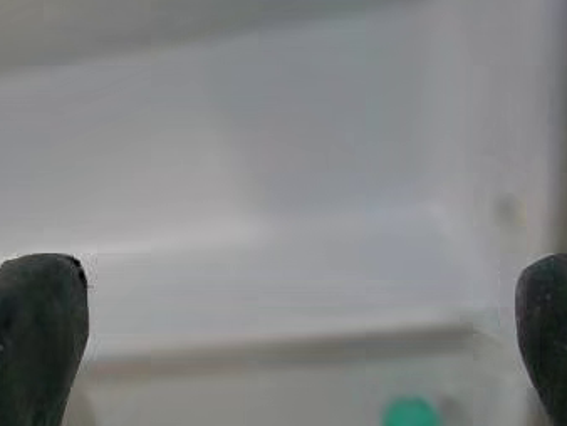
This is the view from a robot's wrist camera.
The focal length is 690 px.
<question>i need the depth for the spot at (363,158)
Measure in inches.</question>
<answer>Somewhere near 12 inches.</answer>
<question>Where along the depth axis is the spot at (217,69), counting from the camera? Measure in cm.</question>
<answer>Close to 29 centimeters.</answer>
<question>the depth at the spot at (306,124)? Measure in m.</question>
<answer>Maybe 0.31 meters.</answer>
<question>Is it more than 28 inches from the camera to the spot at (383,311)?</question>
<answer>Nope</answer>
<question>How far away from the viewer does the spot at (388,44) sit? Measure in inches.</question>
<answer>Close to 11 inches.</answer>
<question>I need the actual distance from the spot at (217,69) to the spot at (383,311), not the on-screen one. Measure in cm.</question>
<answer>I'd say 13 centimeters.</answer>
